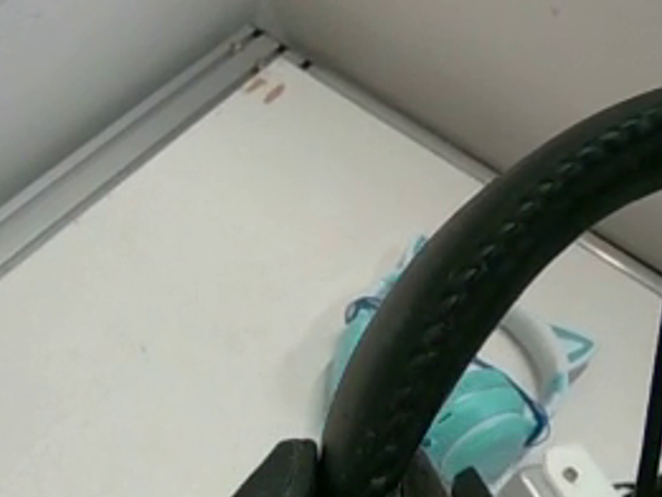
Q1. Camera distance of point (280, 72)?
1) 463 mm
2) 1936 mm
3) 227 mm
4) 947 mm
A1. 4)

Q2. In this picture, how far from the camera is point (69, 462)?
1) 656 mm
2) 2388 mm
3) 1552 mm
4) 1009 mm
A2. 1)

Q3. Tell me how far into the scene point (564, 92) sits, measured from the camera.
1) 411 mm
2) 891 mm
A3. 2)

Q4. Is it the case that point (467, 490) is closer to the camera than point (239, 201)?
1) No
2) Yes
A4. 2)

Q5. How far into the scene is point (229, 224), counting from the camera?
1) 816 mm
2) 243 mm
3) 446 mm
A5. 1)

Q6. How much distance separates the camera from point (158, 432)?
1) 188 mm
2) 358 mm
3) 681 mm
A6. 3)

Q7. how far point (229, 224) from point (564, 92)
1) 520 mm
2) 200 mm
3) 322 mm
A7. 3)

